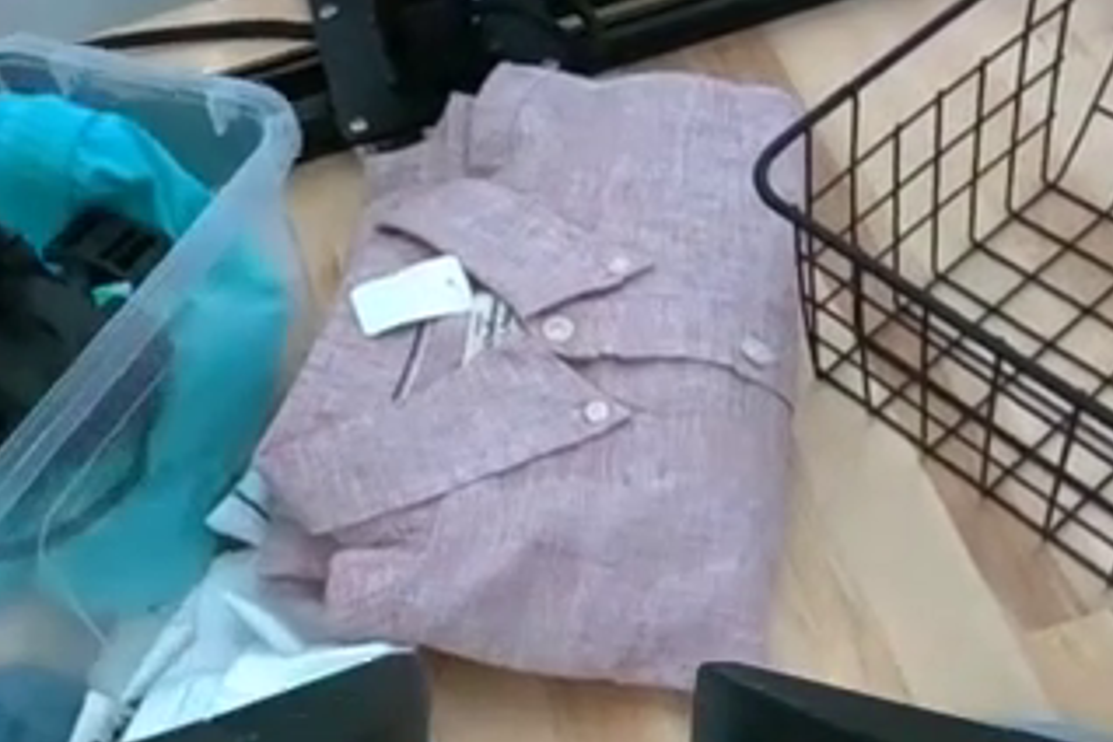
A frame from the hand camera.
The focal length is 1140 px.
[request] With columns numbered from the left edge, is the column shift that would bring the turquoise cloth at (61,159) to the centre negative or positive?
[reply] positive
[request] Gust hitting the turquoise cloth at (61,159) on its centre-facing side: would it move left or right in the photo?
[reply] left
